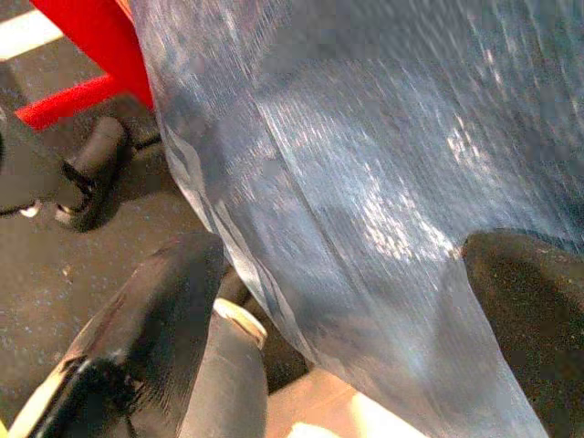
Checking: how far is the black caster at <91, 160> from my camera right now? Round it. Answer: Approx. 59 cm.
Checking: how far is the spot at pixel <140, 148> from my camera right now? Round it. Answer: Approx. 64 cm.
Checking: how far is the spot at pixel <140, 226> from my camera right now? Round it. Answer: Approx. 64 cm.
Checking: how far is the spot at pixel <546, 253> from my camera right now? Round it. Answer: Approx. 7 cm.
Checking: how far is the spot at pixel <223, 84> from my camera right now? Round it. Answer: Approx. 17 cm.
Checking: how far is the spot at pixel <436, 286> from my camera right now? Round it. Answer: Approx. 12 cm.
